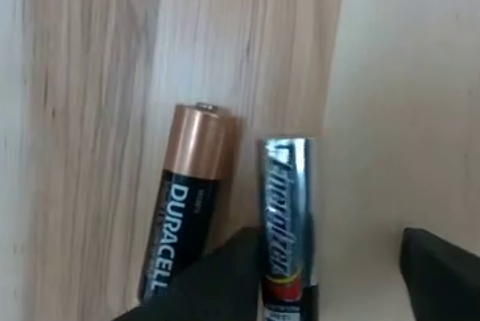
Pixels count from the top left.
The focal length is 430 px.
Operator: In image terms, which way, right or left, should the gripper shift to go from the silver battery at [289, 238] over to the copper-topped battery at [181, 201]?
Robot: Left.
Operator: Sweeping your eyes right to left across the picture, which one do you see second, the silver battery at [289, 238] or the copper-topped battery at [181, 201]?
Robot: The copper-topped battery.
